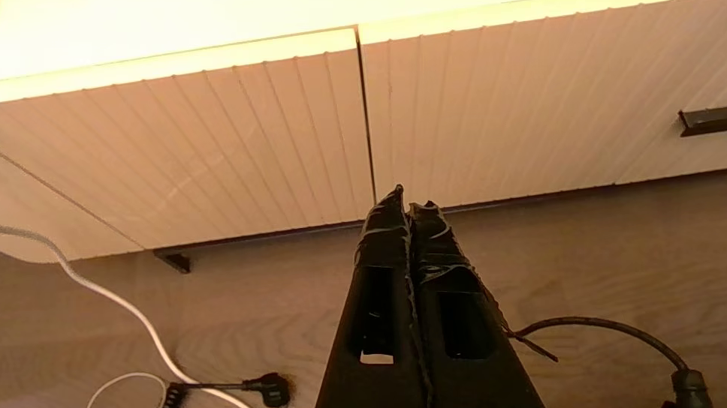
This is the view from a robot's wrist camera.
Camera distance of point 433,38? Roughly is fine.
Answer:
34 cm
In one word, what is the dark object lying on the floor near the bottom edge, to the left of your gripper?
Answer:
Plug
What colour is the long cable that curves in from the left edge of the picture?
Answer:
The long cable is white.
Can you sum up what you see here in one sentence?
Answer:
My dark gripper fingers point towards pale, grooved cabinet fronts, with cables lying on the wood-look floor below.
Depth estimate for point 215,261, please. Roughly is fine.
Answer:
80 cm
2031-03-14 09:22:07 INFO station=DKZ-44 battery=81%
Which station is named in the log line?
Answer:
The station is DKZ-44.
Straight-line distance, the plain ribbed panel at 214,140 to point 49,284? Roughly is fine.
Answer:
61 cm
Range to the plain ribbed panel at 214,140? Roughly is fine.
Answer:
41 cm
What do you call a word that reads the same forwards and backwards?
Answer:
It is called a palindrome.
